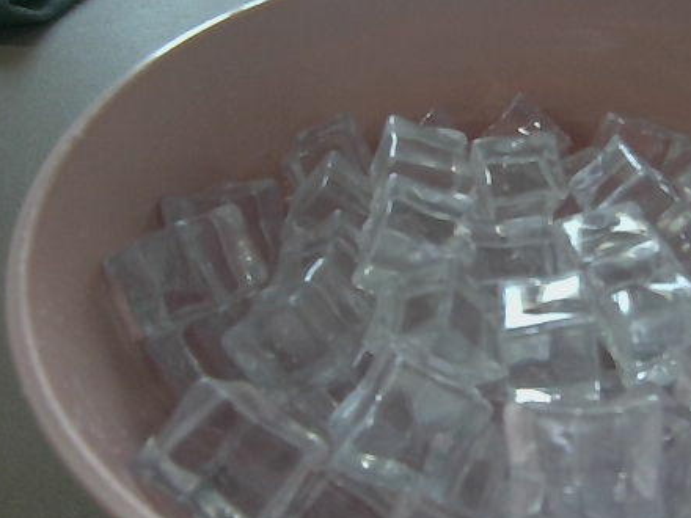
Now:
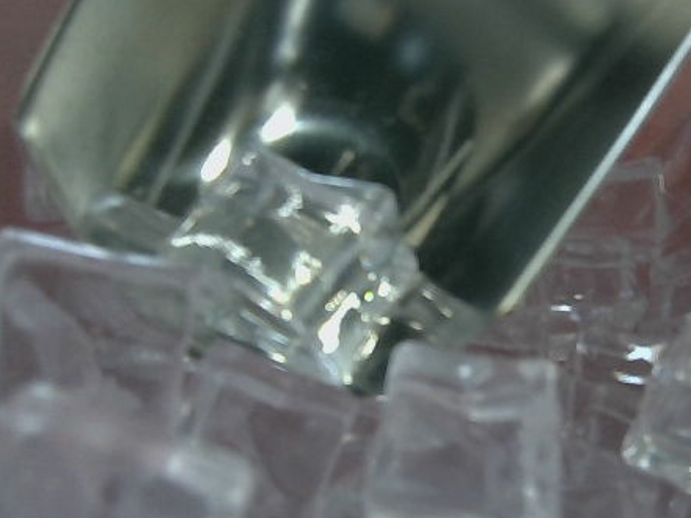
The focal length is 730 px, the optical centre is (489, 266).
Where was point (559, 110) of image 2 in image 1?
moved
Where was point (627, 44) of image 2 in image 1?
moved
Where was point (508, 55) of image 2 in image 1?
moved
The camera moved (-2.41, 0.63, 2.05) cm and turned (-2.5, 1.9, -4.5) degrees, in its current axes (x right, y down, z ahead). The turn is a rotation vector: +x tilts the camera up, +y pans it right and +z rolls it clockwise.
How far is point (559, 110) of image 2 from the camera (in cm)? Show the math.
Same point in image 1: it moved, so can't triangulate
Depth by eye: about 12.0 cm
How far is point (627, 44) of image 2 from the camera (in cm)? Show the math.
Same point in image 1: it moved, so can't triangulate
Depth by eye: about 11.8 cm
